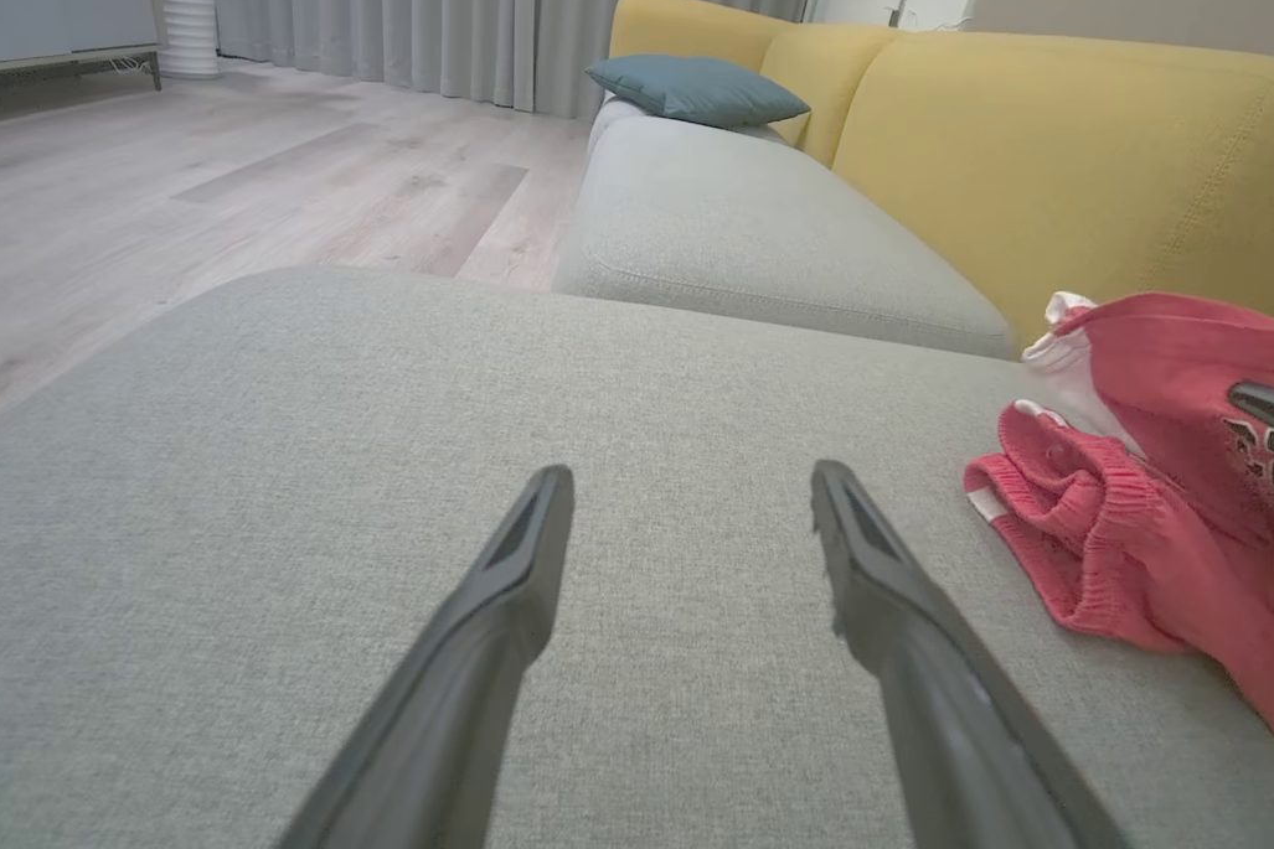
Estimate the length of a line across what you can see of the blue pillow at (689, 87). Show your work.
Physical size ~ 64.4 cm
Endpoints: (588, 69), (809, 110)
Size in pixels = sqrt((809 - 588)**2 + (110 - 69)**2) = 225 px
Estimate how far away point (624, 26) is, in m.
2.520
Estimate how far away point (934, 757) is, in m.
0.064
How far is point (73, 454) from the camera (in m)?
0.244
